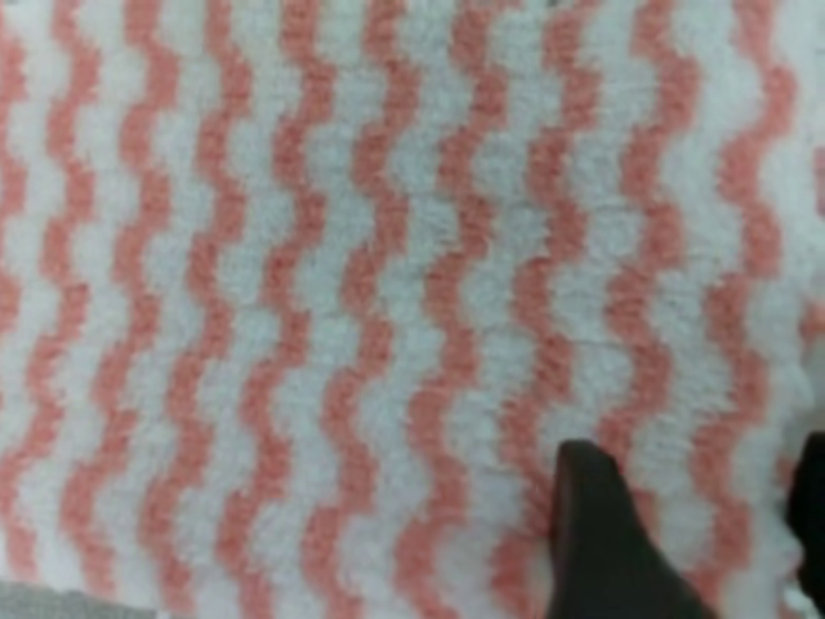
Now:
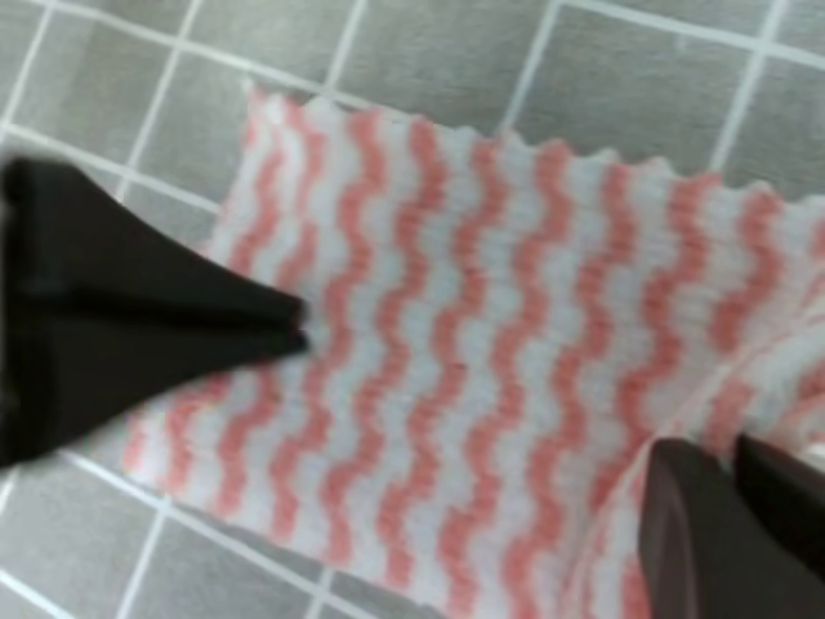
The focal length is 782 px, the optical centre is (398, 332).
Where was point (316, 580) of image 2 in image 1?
out of view
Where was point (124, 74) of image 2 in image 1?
out of view
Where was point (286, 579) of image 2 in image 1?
out of view
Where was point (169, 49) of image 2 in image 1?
out of view
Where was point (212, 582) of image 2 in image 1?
out of view
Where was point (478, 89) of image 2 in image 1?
out of view
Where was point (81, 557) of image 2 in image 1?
out of view
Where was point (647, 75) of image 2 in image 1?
out of view
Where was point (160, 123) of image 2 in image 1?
out of view
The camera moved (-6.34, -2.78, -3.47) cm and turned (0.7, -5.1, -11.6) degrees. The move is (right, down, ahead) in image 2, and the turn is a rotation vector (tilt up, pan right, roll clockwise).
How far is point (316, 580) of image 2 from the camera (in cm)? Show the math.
Match in image 1: out of view, so can't triangulate
Estimated depth: about 19.7 cm
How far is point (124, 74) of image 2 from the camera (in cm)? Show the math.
Match in image 1: out of view, so can't triangulate
Estimated depth: about 23.0 cm
